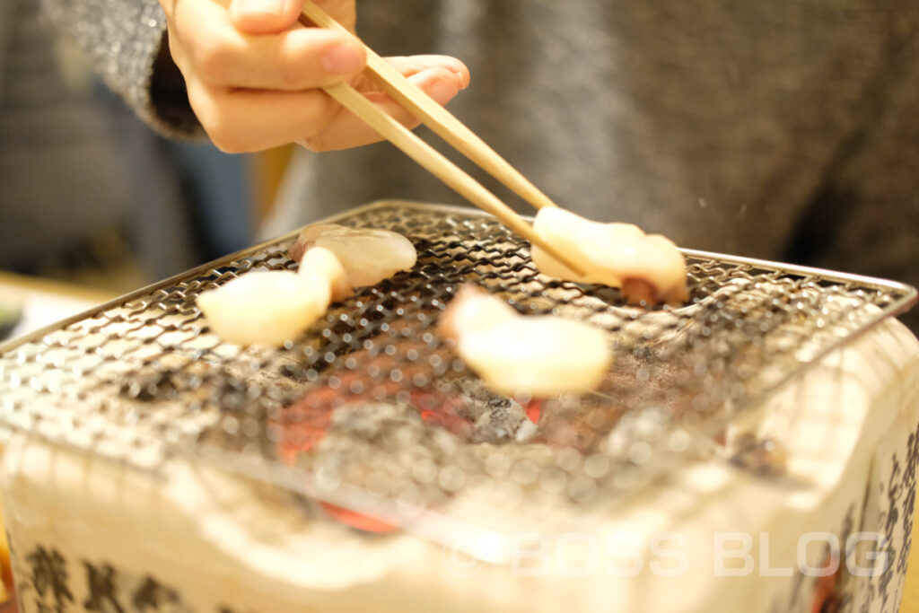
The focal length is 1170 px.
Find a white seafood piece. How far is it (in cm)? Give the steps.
Position in the image: (525, 347)
Edges: (441, 321), (606, 372)
Size in the image = sqrt((606 - 441)^2 + (372 - 321)^2) = 173 px
Physical size: about 4.6 cm
Depth = focal length * physical size / size in the image = 1170 * 4.6 / 173 = 31.1 cm
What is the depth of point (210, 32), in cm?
34.1
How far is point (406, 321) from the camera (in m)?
0.349
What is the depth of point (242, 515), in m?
0.288
